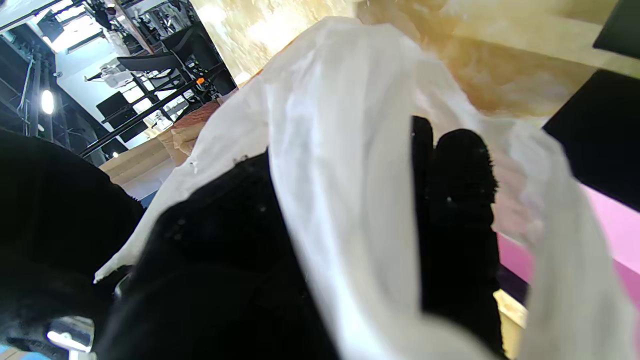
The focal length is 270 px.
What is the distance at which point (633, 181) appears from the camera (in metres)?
0.101

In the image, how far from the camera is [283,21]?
35.3 cm

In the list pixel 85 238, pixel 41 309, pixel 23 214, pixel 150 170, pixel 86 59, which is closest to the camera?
pixel 41 309

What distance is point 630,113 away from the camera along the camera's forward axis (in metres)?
0.118

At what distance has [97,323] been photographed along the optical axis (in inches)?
3.92

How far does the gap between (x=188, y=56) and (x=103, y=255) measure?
2236mm

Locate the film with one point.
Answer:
[345, 164]

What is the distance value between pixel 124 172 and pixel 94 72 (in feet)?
12.155

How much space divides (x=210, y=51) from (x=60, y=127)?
3.096 m

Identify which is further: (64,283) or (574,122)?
(574,122)

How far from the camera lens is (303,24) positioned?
1.057 feet

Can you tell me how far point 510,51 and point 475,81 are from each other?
32mm

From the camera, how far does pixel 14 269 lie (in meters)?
0.097

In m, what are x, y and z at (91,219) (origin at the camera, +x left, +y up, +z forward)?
(0.118, -0.018, 0.142)

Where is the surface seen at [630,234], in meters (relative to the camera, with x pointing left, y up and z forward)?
(-0.206, -0.033, 0.176)

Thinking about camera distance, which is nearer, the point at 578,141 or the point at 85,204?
the point at 578,141

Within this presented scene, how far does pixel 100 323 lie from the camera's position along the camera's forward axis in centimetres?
10.0

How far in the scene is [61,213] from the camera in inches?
5.09
